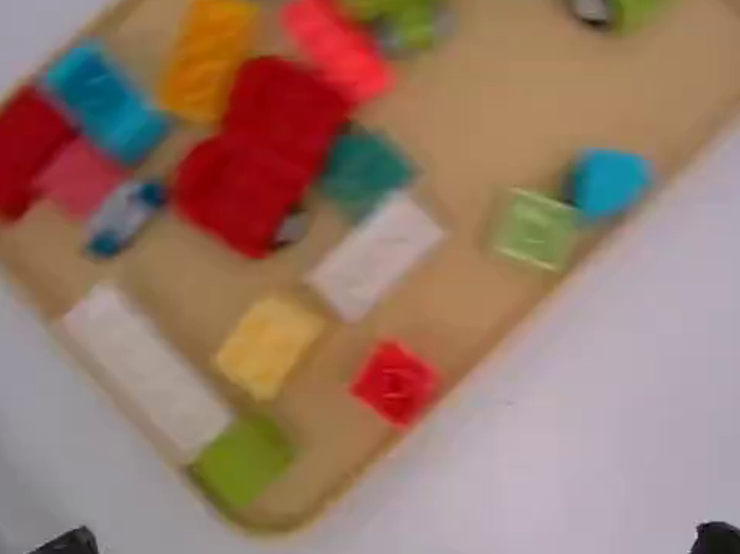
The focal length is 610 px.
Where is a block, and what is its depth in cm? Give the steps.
Position in the image: (278, 329)
Edge pixels: (239, 385), (297, 304)
Size in pixels = sqrt((297 - 239)^2 + (385 - 304)^2) = 100 px
True size: about 4.8 cm
Distance = focal length * true size / size in pixels = 610 * 4.8 / 100 = 29.3 cm
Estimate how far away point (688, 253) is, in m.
0.32
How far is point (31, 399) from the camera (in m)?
0.31
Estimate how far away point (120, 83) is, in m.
0.30
